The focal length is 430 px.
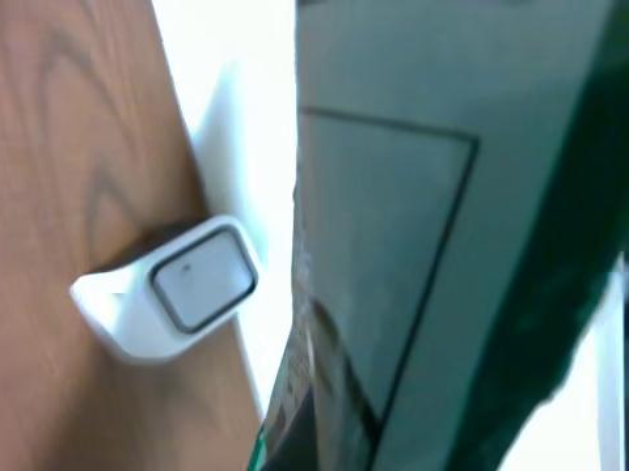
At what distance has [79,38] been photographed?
14.20 inches

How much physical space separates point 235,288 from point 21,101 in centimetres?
21.4

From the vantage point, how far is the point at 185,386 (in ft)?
1.458

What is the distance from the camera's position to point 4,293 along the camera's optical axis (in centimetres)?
31.9

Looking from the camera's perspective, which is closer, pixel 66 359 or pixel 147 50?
pixel 66 359

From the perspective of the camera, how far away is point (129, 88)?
0.395m

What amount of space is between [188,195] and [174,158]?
0.127ft

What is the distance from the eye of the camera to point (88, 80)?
366mm

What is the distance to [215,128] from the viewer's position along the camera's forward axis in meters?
0.430

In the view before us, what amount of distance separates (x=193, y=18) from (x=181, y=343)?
0.294m

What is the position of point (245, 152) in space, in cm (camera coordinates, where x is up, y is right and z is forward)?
(8.1, -6.5, 41.9)

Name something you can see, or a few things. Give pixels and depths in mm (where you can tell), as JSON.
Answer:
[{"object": "scanner", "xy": [176, 295], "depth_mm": 354}, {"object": "packet", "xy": [459, 262]}]

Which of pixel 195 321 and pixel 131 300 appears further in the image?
pixel 195 321

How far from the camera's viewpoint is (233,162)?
0.431 metres

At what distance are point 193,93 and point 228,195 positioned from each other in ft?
0.348

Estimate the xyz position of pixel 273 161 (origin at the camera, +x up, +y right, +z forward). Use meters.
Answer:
(0.070, -0.038, 0.404)

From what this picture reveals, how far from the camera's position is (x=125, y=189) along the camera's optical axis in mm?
393

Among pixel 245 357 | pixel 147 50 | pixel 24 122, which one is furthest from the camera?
pixel 245 357
